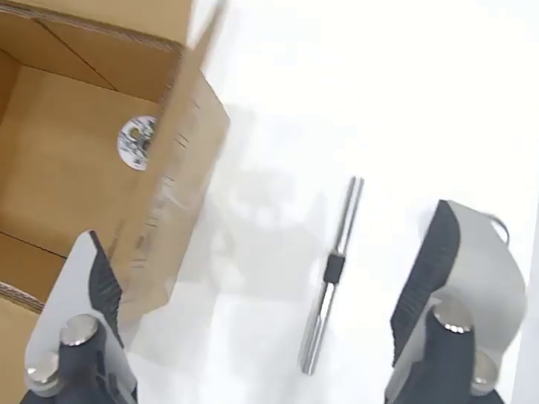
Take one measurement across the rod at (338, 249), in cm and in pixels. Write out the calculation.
Actual span ≈ 22.4 cm
Endpoints: (303, 373), (359, 178)
Span in the image = √((359 − 303)² + (373 − 178)²) = 203 px
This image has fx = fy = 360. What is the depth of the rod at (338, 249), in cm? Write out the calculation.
Distance from the camera = focal length × actual span / span in the image = 360 × 22.4 / 203 = 39.7 cm
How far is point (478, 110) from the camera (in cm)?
41.5
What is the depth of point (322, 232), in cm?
41.7
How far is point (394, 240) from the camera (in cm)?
40.9
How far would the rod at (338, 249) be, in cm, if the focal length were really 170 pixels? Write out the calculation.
Distance from the camera = focal length × actual span / span in the image = 170 × 22.4 / 203 = 18.8 cm
